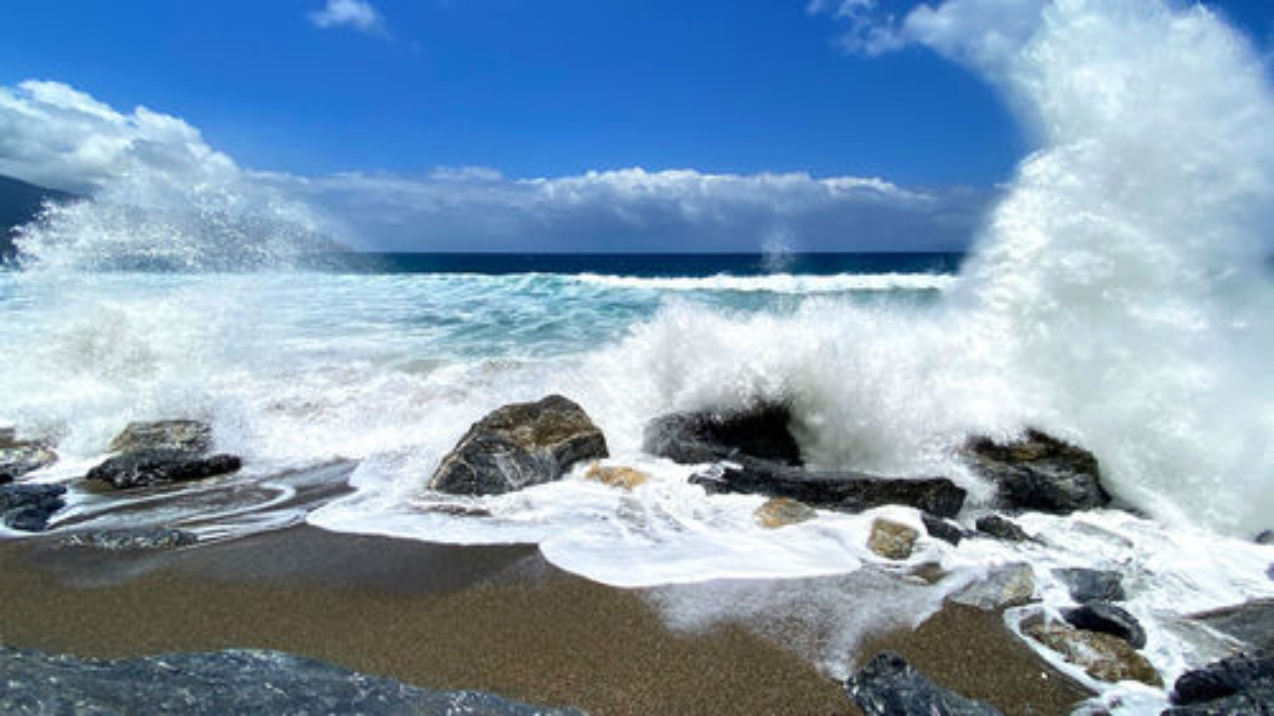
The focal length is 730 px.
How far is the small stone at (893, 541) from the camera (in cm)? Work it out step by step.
Endpoints: (869, 534), (916, 546)
Real span ≈ 28.2 cm
Span in pixels = sqrt((916 - 869)^2 + (546 - 534)^2) = 49 px
Depth = focal length * real span / span in pixels = 730 * 28.2 / 49 = 420.1 cm
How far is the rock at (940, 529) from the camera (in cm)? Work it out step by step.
Endpoints: (921, 519), (963, 536)
Real span ≈ 28.4 cm
Span in pixels = sqrt((963 - 921)^2 + (536 - 519)^2) = 45 px
Depth = focal length * real span / span in pixels = 730 * 28.4 / 45 = 460.7 cm
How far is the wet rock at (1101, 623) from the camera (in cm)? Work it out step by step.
Endpoints: (1062, 612), (1147, 641)
Real span ≈ 41.2 cm
Span in pixels = sqrt((1147 - 1062)^2 + (641 - 612)^2) = 90 px
Depth = focal length * real span / span in pixels = 730 * 41.2 / 90 = 334.2 cm
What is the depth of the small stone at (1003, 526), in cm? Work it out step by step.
Endpoints: (975, 522), (1032, 538)
Real span ≈ 38.1 cm
Span in pixels = sqrt((1032 - 975)^2 + (538 - 522)^2) = 59 px
Depth = focal length * real span / span in pixels = 730 * 38.1 / 59 = 471.4 cm
